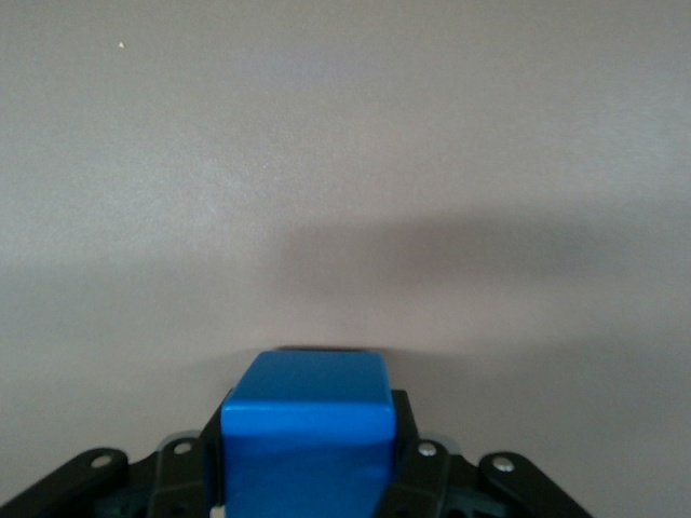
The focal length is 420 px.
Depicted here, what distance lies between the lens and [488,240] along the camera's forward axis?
0.163 meters

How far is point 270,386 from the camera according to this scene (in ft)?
0.437

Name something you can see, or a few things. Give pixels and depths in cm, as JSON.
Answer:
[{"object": "bright blue block", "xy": [308, 433], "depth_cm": 12.1}]

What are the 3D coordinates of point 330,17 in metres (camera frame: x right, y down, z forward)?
(-0.007, -0.092, 0.156)

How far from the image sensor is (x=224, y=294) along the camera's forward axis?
17.1 cm

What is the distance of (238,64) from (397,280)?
10.4 cm

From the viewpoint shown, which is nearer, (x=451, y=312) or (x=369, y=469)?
(x=369, y=469)

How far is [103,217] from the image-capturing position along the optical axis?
0.558 ft

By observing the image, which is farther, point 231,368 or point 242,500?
point 231,368

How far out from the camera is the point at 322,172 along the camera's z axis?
0.163m

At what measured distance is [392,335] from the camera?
0.555 ft

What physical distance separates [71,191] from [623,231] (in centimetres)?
22.0

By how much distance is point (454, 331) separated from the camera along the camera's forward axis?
6.60 inches

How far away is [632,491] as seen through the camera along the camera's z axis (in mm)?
171

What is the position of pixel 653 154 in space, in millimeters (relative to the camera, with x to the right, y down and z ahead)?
(115, -40, 155)

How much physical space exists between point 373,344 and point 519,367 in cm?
6.0
